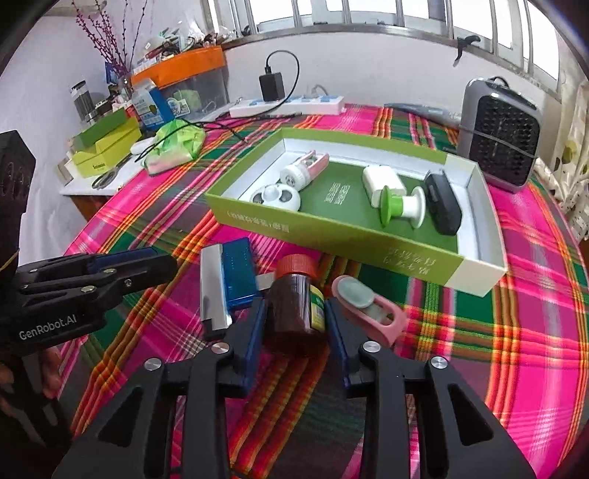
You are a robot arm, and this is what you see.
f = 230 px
<question>Find a brown bottle and give the pixel.</question>
<answer>(294, 294)</answer>
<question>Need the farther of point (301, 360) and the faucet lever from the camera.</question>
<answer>Not in frame</answer>
<question>Which is further off, point (202, 219) or point (139, 414)?</question>
<answer>Point (202, 219)</answer>
<question>Estimate how far from the lens point (251, 70) is.</question>
<answer>Approximately 55.4 cm</answer>
<question>What's the depth to the green box at pixel (331, 235)?</question>
<answer>Approximately 15.1 cm</answer>
<question>Give the pixel coordinates of the green bag.</question>
<answer>(176, 147)</answer>
